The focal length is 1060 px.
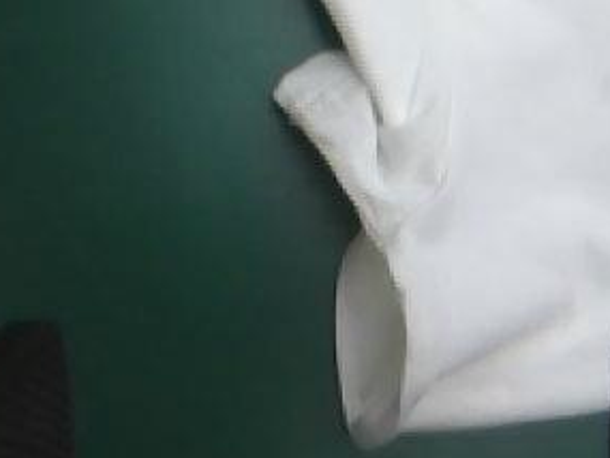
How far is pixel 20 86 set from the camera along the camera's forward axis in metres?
0.319

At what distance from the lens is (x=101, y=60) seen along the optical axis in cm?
32.1

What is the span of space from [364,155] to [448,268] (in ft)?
0.129

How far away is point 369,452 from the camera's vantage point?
323 mm

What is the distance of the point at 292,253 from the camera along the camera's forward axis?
1.061 feet

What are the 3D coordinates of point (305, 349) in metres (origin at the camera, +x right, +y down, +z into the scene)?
(0.000, 0.036, 0.323)

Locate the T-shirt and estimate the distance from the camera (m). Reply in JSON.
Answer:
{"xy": [382, 161], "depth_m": 0.299}

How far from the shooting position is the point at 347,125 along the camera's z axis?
301mm

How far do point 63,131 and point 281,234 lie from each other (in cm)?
7.3

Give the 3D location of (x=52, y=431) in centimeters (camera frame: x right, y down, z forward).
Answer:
(-2.7, 2.1, 11.6)

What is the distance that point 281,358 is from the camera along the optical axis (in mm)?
322

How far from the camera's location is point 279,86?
32.1 cm

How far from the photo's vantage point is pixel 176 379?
320 millimetres

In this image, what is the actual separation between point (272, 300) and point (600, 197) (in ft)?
0.343

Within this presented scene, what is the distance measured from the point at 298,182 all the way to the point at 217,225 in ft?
0.091
